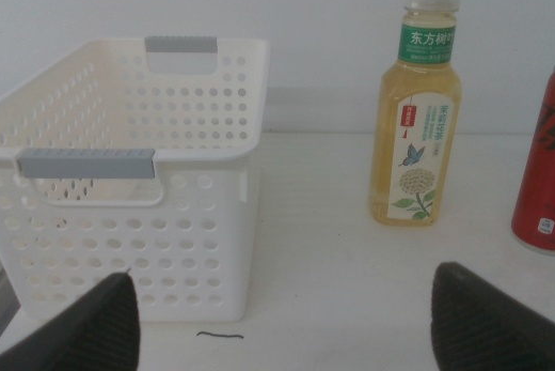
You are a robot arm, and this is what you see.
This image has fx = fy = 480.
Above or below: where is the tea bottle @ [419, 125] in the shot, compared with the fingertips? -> In the shot, the tea bottle @ [419, 125] is above the fingertips.
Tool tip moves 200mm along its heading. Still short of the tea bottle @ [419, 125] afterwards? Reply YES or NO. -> YES.
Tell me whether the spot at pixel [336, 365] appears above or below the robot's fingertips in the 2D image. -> In the 2D image, the spot at pixel [336, 365] is below the robot's fingertips.
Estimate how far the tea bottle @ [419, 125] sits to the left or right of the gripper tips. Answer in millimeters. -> My estimate is 114mm right.
